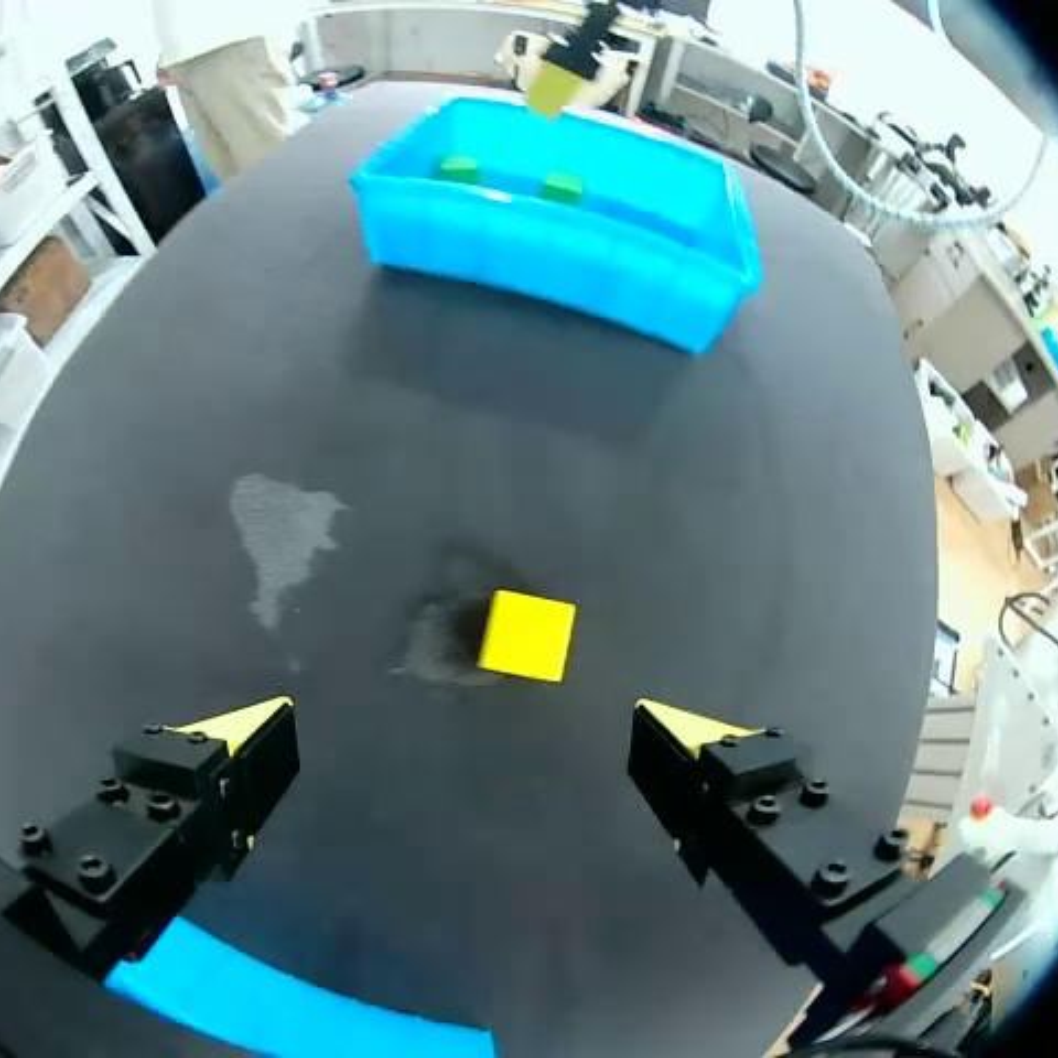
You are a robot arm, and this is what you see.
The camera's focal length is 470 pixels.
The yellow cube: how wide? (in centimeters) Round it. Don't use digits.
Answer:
three centimetres
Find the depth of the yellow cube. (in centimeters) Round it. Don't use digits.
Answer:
seventeen centimetres
